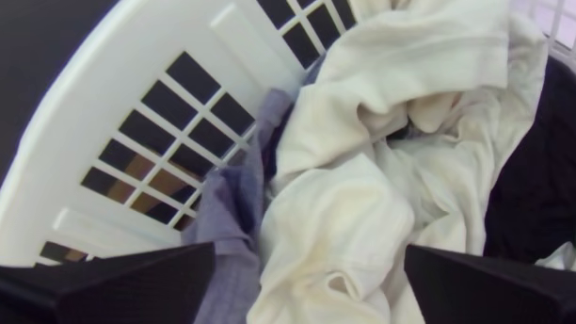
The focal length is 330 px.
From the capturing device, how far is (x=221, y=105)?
196 millimetres

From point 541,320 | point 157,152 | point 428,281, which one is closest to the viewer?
point 541,320

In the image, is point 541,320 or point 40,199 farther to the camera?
point 40,199

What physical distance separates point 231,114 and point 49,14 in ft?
0.79

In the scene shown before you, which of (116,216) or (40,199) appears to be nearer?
(40,199)

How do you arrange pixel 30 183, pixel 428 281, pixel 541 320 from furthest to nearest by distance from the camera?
pixel 30 183 → pixel 428 281 → pixel 541 320

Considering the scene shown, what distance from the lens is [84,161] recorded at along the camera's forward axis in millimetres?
160

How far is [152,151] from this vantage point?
187mm

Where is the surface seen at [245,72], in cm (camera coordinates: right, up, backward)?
(-2.6, 5.4, -19.1)

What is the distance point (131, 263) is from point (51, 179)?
5.04 inches

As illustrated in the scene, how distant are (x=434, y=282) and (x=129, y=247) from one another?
207mm

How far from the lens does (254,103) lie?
8.25 inches

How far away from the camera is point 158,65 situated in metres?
0.16

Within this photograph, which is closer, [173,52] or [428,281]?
[428,281]

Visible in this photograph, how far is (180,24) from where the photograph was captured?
151 mm

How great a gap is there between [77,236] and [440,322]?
211mm

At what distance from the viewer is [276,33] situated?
0.616 feet

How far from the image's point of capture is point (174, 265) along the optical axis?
0.271ft

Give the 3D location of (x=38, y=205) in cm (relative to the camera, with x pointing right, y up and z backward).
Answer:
(-15.0, -2.5, -15.1)

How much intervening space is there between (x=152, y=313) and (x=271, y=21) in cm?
16.6

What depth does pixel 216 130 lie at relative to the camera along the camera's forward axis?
0.673 feet

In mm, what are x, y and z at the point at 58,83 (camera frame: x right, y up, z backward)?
(-117, 40, -132)
